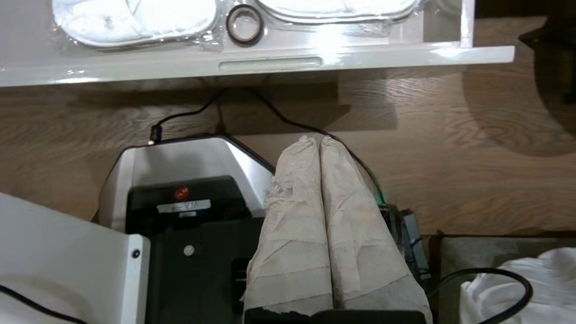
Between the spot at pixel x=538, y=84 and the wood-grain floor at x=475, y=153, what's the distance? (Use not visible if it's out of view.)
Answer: approximately 9.6 inches
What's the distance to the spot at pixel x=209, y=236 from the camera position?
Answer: approximately 15.1 inches
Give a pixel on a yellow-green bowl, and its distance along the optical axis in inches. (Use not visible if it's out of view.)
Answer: not visible
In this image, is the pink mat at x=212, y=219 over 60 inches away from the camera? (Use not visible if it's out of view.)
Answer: not visible
